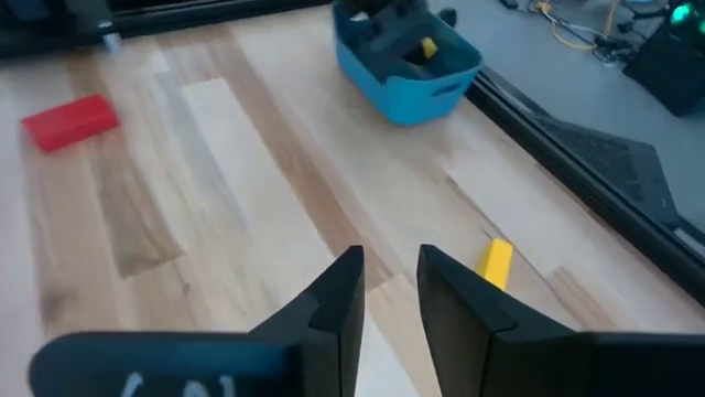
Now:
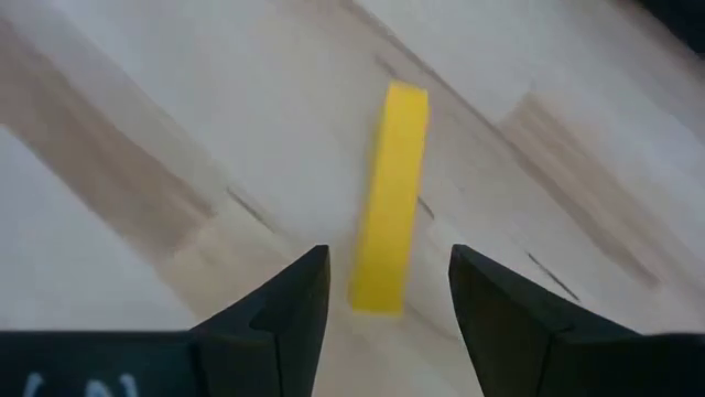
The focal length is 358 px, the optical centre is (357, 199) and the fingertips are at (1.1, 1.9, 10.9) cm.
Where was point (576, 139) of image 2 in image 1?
[590, 294]
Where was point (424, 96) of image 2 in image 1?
[511, 247]
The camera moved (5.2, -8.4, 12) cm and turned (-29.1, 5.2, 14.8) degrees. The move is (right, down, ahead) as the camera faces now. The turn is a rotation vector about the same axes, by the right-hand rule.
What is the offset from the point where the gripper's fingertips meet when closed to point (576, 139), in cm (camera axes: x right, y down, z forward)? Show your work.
Same point in image 1: (590, 294)
Lens distortion: small
Without the rotation = (590, 294) rotated by (29.1, -5.2, -14.8) degrees = (546, 51)
Shift in y = 51 − 139 = -88 px
Pixels from centre = 51 − 199 = -148 px
Depth = (focal length × move down − pixels from centre × move ahead) ÷ shift = (358 × (-8.4) − (-148) × 12) ÷ (-88) = (-3007.2 − (-1776)) ÷ (-88) = -1231.2 ÷ (-88) = 14.0 cm
Right of the camera = (x − centre x) × depth ÷ focal length = (576 − 357) × 14.0 ÷ 358 = 8.6 cm
Down from the camera = (y − centre y) × depth ÷ focal length = (139 − 199) × 14.0 ÷ 358 = -2.3 cm
Offset = (right, down, depth) − fingertips = (8.6, -2.3, 14.0) − (1.1, 1.9, 10.9) = (7.5, -4.2, 3.1) cm
Would closing now pinch that exact spot? no
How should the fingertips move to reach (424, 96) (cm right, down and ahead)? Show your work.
Same point in image 1: (511, 247)
Lens distortion: small
Without the rotation = (511, 247) rotated by (29.1, -5.2, -14.8) degrees = (469, 21)
Shift in y = 21 − 96 = -75 px
Pixels from centre = 21 − 199 = -178 px
Depth = (focal length × move down − pixels from centre × move ahead) ÷ shift = (358 × (-8.4) − (-178) × 12) ÷ (-75) = (-3007.2 − (-2136)) ÷ (-75) = -871.2 ÷ (-75) = 11.6 cm
Right of the camera = (x − centre x) × depth ÷ focal length = (424 − 357) × 11.6 ÷ 358 = 2.2 cm
Down from the camera = (y − centre y) × depth ÷ focal length = (96 − 199) × 11.6 ÷ 358 = -3.3 cm
Offset = (right, down, depth) − fingertips = (2.2, -3.3, 11.6) − (1.1, 1.9, 10.9) = (1.1, -5.2, 0.7) cm
Would closing now pinch that exact spot? no
